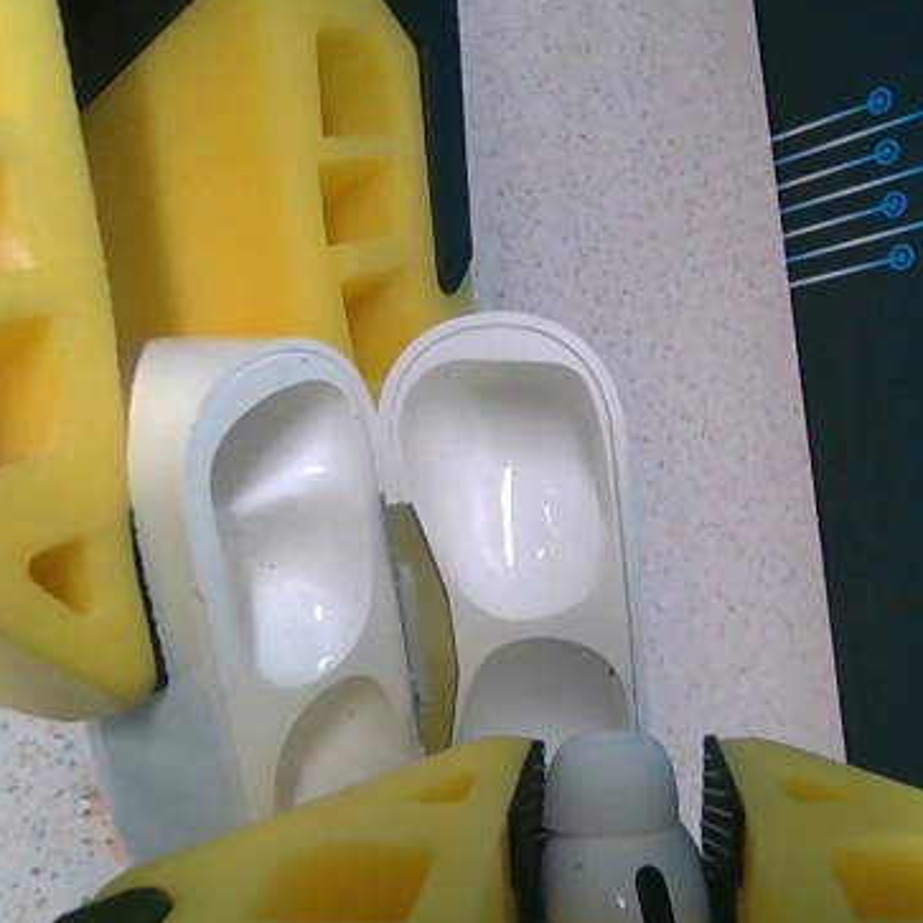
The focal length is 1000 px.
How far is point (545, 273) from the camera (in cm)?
53.5
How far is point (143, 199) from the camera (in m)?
0.100
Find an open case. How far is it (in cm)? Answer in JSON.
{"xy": [514, 527], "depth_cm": 9.0}
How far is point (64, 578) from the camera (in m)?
0.075
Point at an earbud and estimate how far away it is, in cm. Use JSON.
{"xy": [629, 921], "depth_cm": 8.0}
